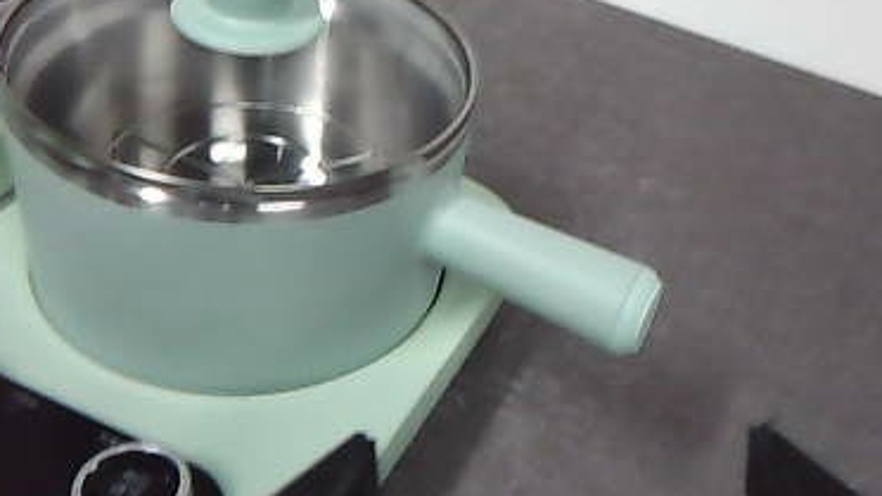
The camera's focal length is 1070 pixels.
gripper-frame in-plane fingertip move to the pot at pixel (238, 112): left by 12.2 centimetres, down by 4.0 centimetres
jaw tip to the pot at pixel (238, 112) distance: 31.5 centimetres
